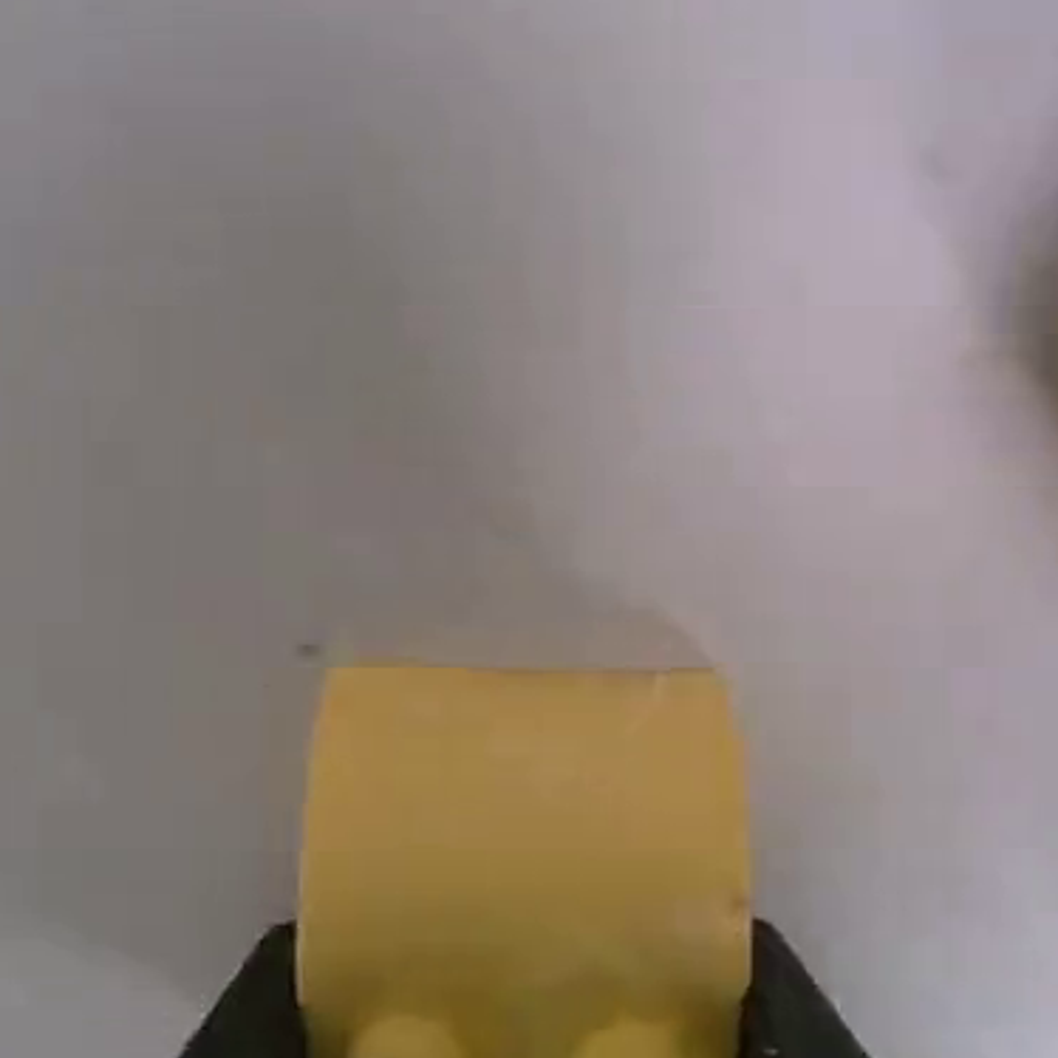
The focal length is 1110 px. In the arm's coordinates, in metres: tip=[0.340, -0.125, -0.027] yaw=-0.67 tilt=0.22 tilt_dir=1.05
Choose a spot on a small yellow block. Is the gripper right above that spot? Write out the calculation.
Small yellow block: pixel (524, 804)
Where the gripper would land: (519, 988)
Gap right in the picture ≈ 0.001 m
Gap up in the picture ≈ 0.023 m
Picture right, in the arm's axes = (cos(yaw), sin(yaw)) = (cos(-0.67), sin(-0.67)) = (0.784, -0.621)
Picture up, in the arm's axes = (-sin(yaw), cos(yaw)) = (0.621, 0.784)
Move = gap right × picture right + gap up × picture up = 0.001 × (0.784, -0.621) + 0.023 × (0.621, 0.784) = (0.015, 0.017) m
Goal = tip + move = (0.340, -0.125) + (0.015, 0.017) = (0.355, -0.108) m
Distance to move = √(0.015² + 0.017²) = 0.023 m
Lined up (within 0.02 m)? 0.023 ≥ 0.02, so no
